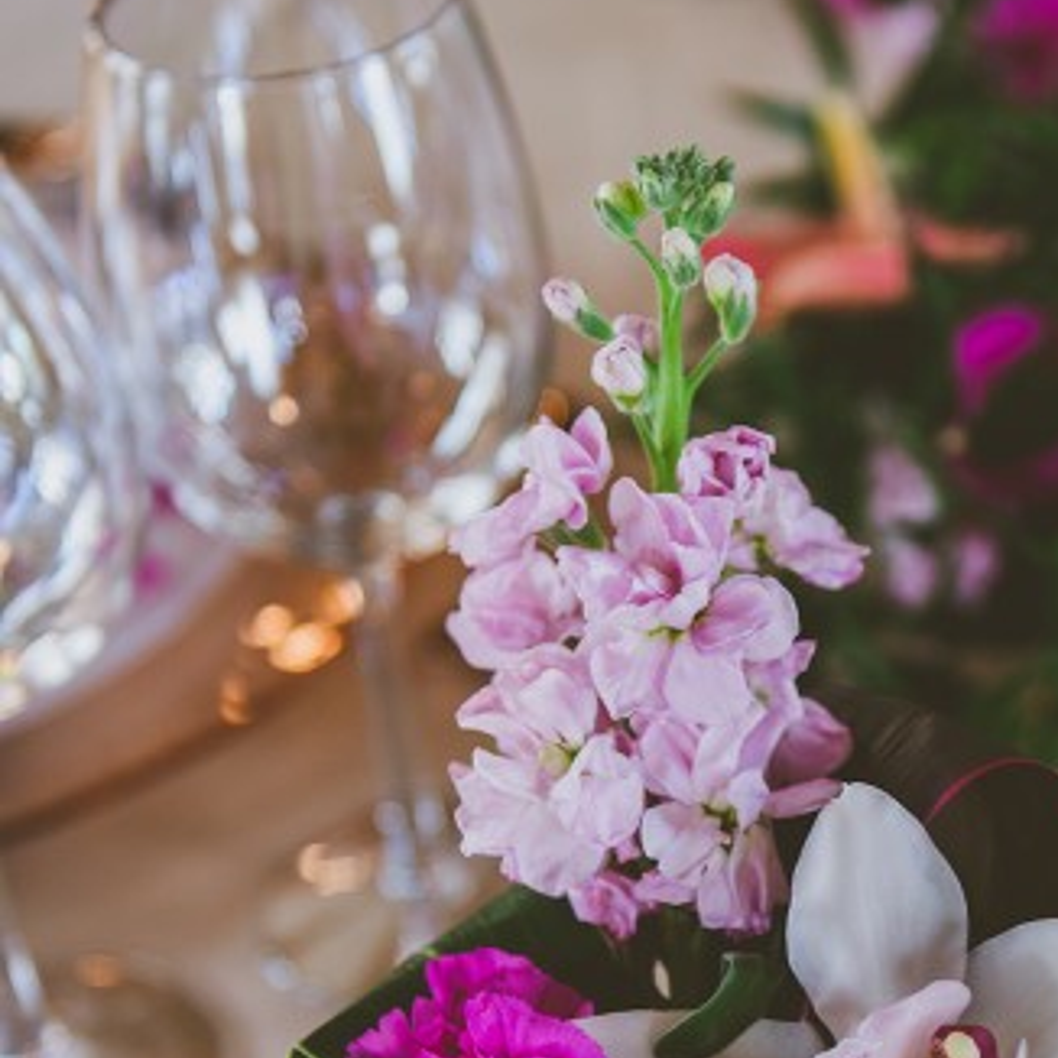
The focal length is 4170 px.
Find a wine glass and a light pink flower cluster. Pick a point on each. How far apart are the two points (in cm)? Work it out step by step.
Wine glass: pixel (319, 316), depth ~ 81.2 cm
Light pink flower cluster: pixel (647, 679), depth ~ 58.1 cm
Offset in the image plane ~ 10.4 cm
Depth offset = 81.2 - 58.1 = 23.1 cm
Distance = sqrt(offset in the image plane**2 + depth offset**2) = sqrt(10.4**2 + 23.1**2) = 25.3 cm
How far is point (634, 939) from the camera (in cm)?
62.1
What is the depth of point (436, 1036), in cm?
59.0
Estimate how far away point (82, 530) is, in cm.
76.0
